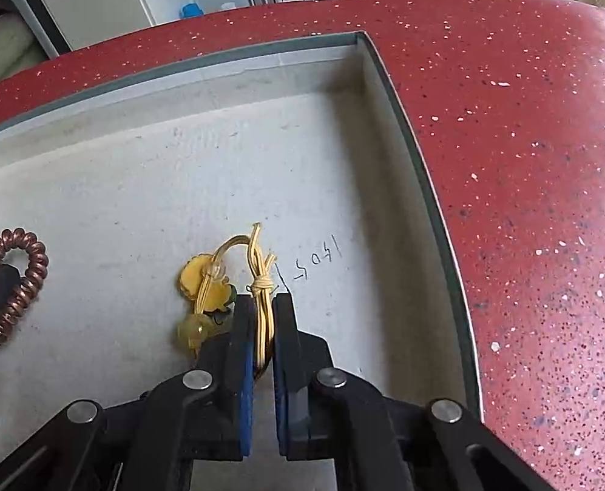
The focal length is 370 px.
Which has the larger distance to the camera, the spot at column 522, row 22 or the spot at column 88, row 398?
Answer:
the spot at column 522, row 22
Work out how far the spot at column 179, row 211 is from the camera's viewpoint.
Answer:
about 16.3 cm
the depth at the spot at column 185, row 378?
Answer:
about 7.8 cm
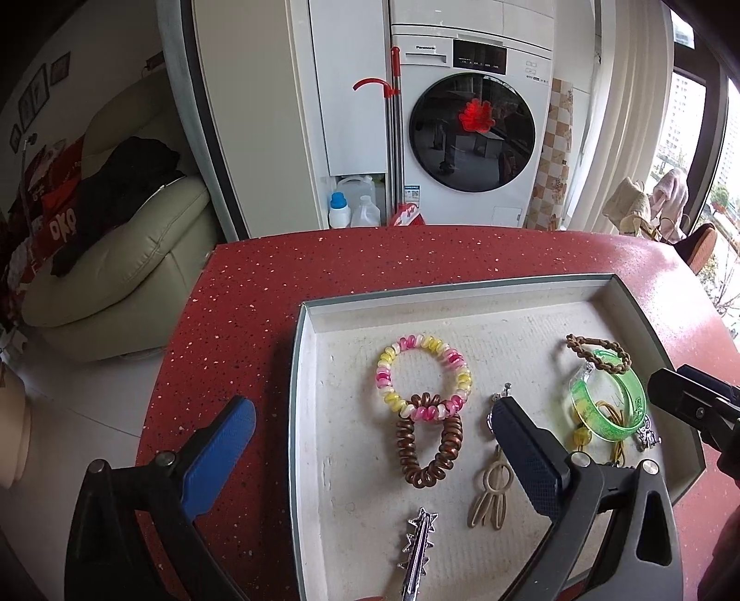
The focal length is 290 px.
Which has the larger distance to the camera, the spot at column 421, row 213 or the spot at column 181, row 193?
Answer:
the spot at column 421, row 213
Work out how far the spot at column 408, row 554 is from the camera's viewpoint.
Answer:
about 11.8 cm
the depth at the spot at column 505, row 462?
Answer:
about 14.1 cm
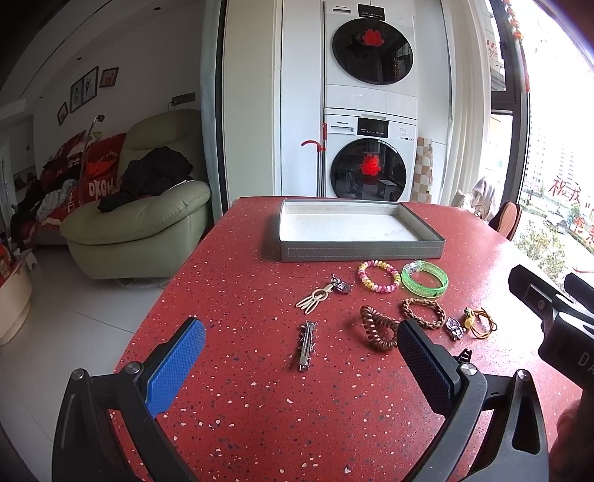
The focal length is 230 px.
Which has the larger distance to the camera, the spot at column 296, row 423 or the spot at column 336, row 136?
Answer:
the spot at column 336, row 136
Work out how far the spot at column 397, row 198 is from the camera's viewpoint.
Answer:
about 140.3 cm
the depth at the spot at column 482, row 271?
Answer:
about 32.7 cm
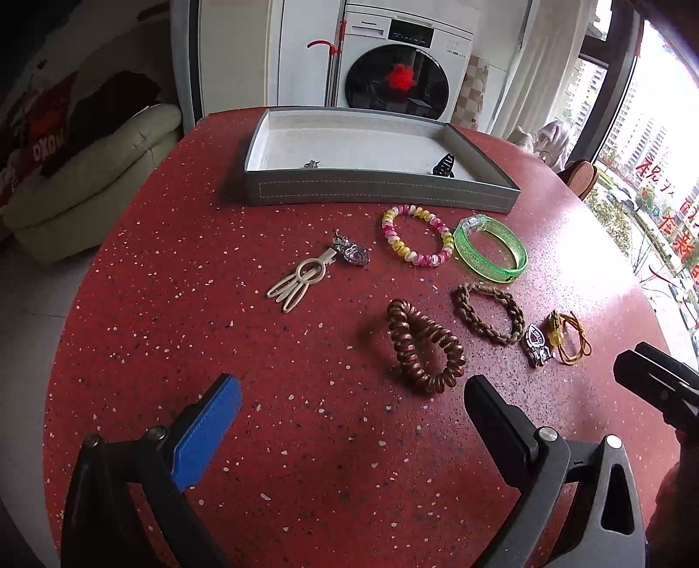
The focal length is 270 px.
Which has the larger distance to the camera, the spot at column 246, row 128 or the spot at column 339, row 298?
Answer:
the spot at column 246, row 128
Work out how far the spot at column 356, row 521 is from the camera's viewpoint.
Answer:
about 10.1 cm
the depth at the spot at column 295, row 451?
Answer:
about 12.0 cm
